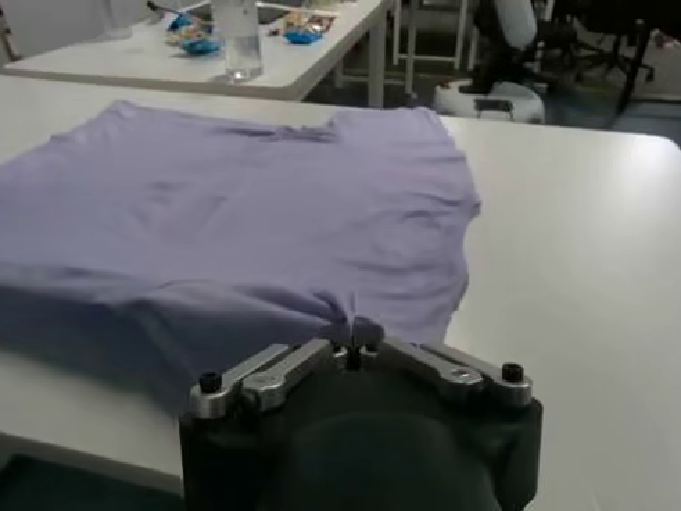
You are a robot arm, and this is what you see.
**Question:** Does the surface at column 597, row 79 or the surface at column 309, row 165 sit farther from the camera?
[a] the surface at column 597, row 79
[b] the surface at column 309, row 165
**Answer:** [a]

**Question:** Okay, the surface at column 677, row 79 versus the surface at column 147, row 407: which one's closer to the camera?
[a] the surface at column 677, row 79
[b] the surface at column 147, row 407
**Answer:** [b]

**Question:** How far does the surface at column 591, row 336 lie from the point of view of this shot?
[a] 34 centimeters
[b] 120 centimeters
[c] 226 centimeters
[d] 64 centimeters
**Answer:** [a]

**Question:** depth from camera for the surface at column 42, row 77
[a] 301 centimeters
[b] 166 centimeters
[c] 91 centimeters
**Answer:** [c]

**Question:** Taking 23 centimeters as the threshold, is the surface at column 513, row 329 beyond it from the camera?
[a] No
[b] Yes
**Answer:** [b]

